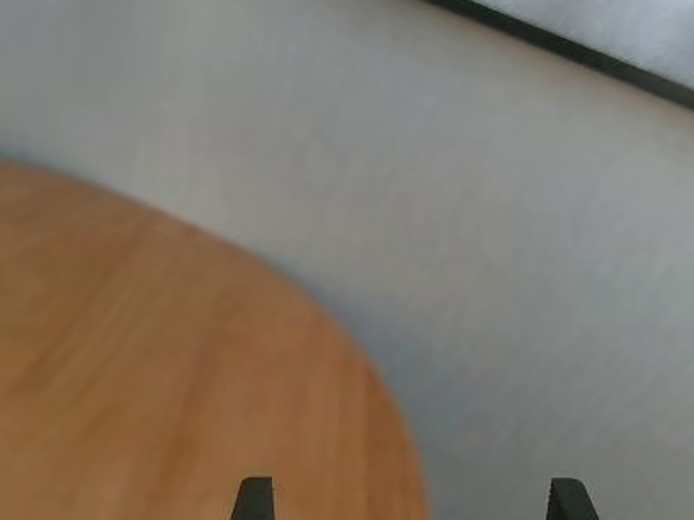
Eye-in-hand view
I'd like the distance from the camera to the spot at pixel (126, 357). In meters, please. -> The depth is 0.408 meters.
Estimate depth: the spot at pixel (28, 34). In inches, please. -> I'd estimate 23.3 inches.
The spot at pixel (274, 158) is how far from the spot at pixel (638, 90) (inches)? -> The distance is about 11.0 inches.
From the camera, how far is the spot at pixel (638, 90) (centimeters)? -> 46.6 centimeters or so.
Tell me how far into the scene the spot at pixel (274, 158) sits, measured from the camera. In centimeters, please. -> Close to 56.4 centimeters.
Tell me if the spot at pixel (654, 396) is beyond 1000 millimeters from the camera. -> No
